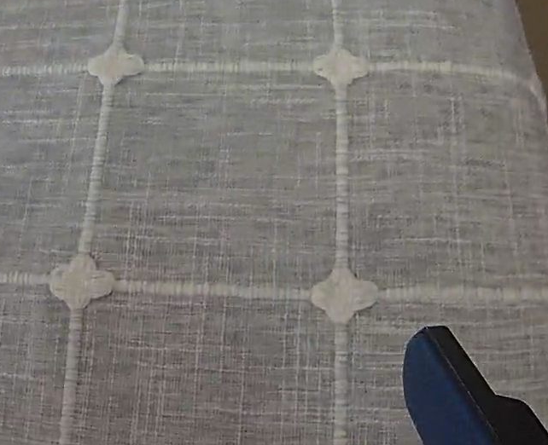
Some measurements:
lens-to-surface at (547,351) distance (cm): 16.2
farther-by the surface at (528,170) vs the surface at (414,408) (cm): 7.0
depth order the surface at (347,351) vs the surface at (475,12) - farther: surface at (475,12)
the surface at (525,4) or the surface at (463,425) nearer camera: surface at (463,425)
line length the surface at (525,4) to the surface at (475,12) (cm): 44.0
